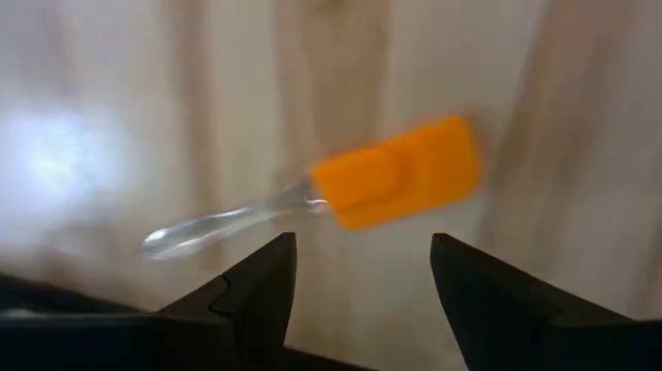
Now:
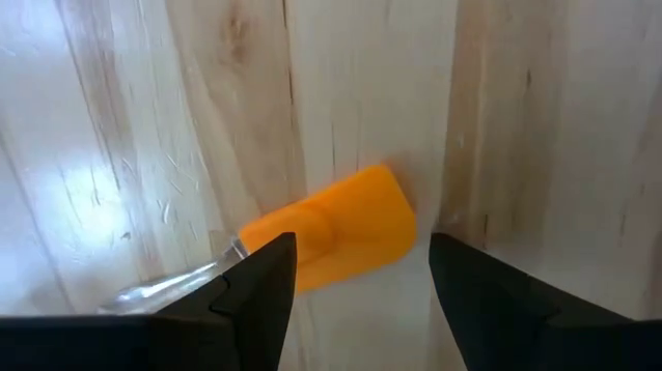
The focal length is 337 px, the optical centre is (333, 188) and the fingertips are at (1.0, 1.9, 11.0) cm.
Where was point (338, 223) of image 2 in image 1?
[410, 166]
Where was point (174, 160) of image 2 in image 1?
[250, 102]
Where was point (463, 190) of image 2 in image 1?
[522, 143]
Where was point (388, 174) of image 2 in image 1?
[460, 125]
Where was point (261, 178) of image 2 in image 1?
[337, 121]
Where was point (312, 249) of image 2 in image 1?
[385, 188]
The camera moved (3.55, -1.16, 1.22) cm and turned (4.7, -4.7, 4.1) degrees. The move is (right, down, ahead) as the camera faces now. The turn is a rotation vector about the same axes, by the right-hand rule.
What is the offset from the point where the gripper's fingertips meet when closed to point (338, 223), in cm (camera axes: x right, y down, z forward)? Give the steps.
Same point in image 1: (410, 166)
Lens distortion: small
With the camera's turn undone = (410, 166) rotated by (-4.7, 4.7, -4.1) degrees = (439, 187)
Shift in x = 439 - 338 = 101 px
Pixels from centre = 439 - 333 = 106 px
Depth = (focal length * move right - pixels from centre * move ahead) / shift = (337 * 3.55 - 106 * 1.22) / 101 = (1196.35 - 129.32) / 101 = 1067.03 / 101 = 10.6 cm
Right of the camera = (x - centre x) * depth / focal length = (338 - 333) * 10.6 / 337 = 0.2 cm
Down from the camera = (y - centre y) * depth / focal length = (223 - 188) * 10.6 / 337 = 1.1 cm
From the fingertips = (right, down, depth) - fingertips = (0.2, 1.1, 10.6) - (1.0, 1.9, 11.0) = (-0.8, -0.8, -0.4) cm
Between the fingers? yes
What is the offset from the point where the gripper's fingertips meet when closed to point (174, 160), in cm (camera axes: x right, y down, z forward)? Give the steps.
Same point in image 1: (250, 102)
Lens distortion: small
With the camera's turn undone = (250, 102) rotated by (-4.7, 4.7, -4.1) degrees = (275, 137)
Shift in x = 275 - 174 = 101 px
Pixels from centre = 275 - 333 = -58 px
Depth = (focal length * move right - pixels from centre * move ahead) / shift = (337 * 3.55 - (-58) * 1.22) / 101 = (1196.35 - (-70.76)) / 101 = 1267.11 / 101 = 12.5 cm
Right of the camera = (x - centre x) * depth / focal length = (174 - 333) * 12.5 / 337 = -5.9 cm
Down from the camera = (y - centre y) * depth / focal length = (160 - 188) * 12.5 / 337 = -1.0 cm
From the fingertips = (right, down, depth) - fingertips = (-5.9, -1.0, 12.5) - (1.0, 1.9, 11.0) = (-6.9, -2.9, 1.5) cm
Between the fingers? no
